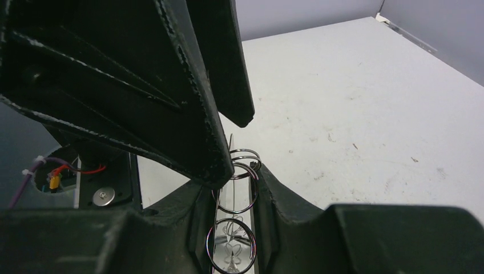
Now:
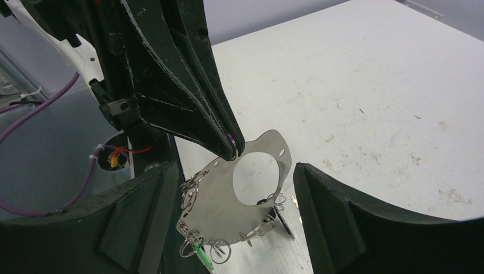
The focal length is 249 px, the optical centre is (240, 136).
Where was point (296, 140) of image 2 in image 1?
[281, 174]
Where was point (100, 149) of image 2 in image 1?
[41, 162]
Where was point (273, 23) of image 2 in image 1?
[264, 34]
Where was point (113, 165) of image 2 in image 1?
[52, 186]
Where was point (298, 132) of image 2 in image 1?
[283, 164]
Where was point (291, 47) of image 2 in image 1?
[282, 63]
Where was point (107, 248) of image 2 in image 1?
on the gripper
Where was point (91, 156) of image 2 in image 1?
[25, 172]
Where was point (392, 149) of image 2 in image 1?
[388, 197]
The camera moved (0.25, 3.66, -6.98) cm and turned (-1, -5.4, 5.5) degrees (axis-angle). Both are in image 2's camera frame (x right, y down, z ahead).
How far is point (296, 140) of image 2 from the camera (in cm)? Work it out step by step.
Match in image 1: (281, 174)
Lens distortion: small
With the camera's turn undone = (281, 174) rotated by (1, 5.4, -5.5) degrees = (309, 165)
Disparity in y = 165 - 140 = 25 px
Pixels from centre = 165 - 136 = 29 px
Depth = (focal length * move down - pixels from centre * move ahead) / disparity = (249 * 3.66 - 29 * (-6.98)) / 25 = (911.34 - (-202.42)) / 25 = 1113.76 / 25 = 44.6 cm
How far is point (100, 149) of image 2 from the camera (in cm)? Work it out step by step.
Match in image 1: (41, 162)
Lens distortion: small
With the camera's turn undone = (41, 162) rotated by (1, 5.4, -5.5) degrees = (80, 173)
Disparity in y = 173 - 149 = 24 px
Pixels from centre = 173 - 136 = 37 px
Depth = (focal length * move down - pixels from centre * move ahead) / disparity = (249 * 3.66 - 37 * (-6.98)) / 24 = (911.34 - (-258.26)) / 24 = 1169.6 / 24 = 48.7 cm
